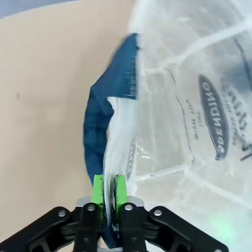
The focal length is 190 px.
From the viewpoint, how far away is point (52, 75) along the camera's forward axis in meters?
0.35

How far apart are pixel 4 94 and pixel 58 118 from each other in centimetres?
12.9

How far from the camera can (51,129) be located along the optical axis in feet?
1.18

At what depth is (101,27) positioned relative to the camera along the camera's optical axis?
1.213 ft

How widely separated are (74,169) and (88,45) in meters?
0.26

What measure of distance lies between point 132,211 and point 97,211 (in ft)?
0.06

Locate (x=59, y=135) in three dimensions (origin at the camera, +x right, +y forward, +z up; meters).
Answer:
(-0.132, 0.364, -0.018)

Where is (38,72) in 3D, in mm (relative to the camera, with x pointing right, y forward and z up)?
(-176, 347, 111)

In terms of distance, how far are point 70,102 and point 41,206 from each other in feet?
0.78

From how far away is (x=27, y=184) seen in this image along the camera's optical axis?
1.153ft

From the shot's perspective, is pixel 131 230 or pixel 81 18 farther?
pixel 81 18

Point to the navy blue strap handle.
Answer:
[102,110]

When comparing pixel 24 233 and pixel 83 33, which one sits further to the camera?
pixel 83 33

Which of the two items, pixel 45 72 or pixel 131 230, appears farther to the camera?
pixel 45 72

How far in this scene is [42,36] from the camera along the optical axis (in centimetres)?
34.3

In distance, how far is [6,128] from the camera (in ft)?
1.10

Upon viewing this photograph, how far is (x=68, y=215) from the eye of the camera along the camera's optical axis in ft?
0.29

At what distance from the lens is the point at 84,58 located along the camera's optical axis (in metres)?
0.37
